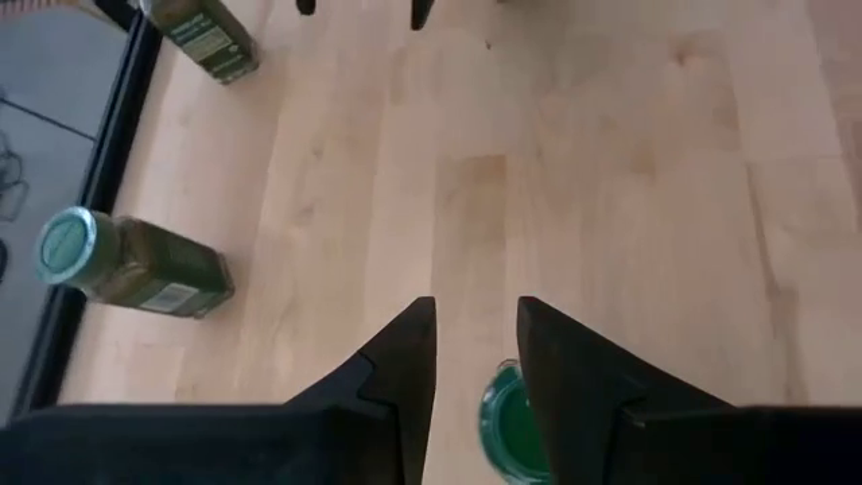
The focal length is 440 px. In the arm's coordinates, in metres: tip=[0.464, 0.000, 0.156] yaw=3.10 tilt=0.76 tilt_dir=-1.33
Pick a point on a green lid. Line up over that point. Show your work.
Green lid: at (78, 240)
Where the gripper would land: (523, 377)
Gap right in the image ~ -0.219 m
Gap up in the image ~ 0.066 m
Image right, in the arm's axes = (cos(yaw), sin(yaw)) = (cos(3.10), sin(3.10)) = (-0.999, 0.042)
Image up, in the arm's axes = (-sin(yaw), cos(yaw)) = (-0.042, -0.999)
Move = gap right * image right + gap up * image up = -0.219 * (-0.999, 0.042) + 0.066 * (-0.042, -0.999) = (0.216, -0.075) m
Goal = tip + move = (0.464, 0.000) + (0.216, -0.075) = (0.680, -0.075) m
Length of the move = sqrt(0.216**2 + (-0.075)**2) = 0.229 m
Lined up to begin with (within 0.02 m)? 0.229 >= 0.02, so no
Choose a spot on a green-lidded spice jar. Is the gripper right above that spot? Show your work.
Green-lidded spice jar: at (139, 268)
Where the gripper would land: (523, 377)
Gap right in the image ~ -0.209 m
Gap up in the image ~ 0.058 m
Image right, in the arm's axes = (cos(yaw), sin(yaw)) = (cos(3.10), sin(3.10)) = (-0.999, 0.042)
Image up, in the arm's axes = (-sin(yaw), cos(yaw)) = (-0.042, -0.999)
Move = gap right * image right + gap up * image up = -0.209 * (-0.999, 0.042) + 0.058 * (-0.042, -0.999) = (0.206, -0.067) m
Goal = tip + move = (0.464, 0.000) + (0.206, -0.067) = (0.670, -0.067) m
Length of the move = sqrt(0.206**2 + (-0.067)**2) = 0.217 m
Lined up (within 0.02 m)? 0.217 >= 0.02, so no
